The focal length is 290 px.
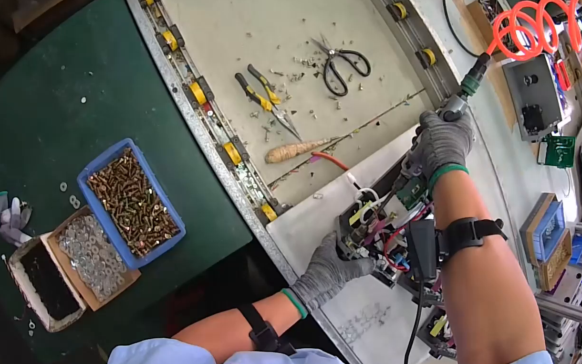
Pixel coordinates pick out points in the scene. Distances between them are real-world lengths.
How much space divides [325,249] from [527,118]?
30.84 inches

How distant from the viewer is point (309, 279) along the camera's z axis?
0.431m

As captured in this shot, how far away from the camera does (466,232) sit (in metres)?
0.272

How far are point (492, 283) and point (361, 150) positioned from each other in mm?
481

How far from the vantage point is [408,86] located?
27.51 inches

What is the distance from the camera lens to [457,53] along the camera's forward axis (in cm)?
63.9

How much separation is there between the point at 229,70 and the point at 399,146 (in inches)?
16.29

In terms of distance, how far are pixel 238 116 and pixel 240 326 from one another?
1.388ft

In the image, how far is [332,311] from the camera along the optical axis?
59.6 centimetres

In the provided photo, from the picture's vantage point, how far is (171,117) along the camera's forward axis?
508mm

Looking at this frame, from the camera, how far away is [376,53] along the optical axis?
677mm

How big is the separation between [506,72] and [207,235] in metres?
0.945

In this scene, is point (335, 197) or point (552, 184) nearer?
point (335, 197)

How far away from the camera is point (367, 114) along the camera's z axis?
677 millimetres

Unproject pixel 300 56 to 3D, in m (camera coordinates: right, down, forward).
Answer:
(0.020, -0.291, 0.635)

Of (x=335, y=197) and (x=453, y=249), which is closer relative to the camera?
(x=453, y=249)

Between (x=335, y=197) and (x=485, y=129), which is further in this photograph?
(x=485, y=129)

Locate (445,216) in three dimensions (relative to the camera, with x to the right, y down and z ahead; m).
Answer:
(0.182, 0.042, 0.310)

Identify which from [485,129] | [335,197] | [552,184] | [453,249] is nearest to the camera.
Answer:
[453,249]

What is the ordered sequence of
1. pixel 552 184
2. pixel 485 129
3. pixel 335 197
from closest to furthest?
pixel 335 197
pixel 485 129
pixel 552 184

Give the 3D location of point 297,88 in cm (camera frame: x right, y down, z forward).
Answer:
(1.4, -21.0, 63.8)

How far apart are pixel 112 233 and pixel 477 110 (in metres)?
0.891

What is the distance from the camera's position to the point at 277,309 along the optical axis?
1.292 ft
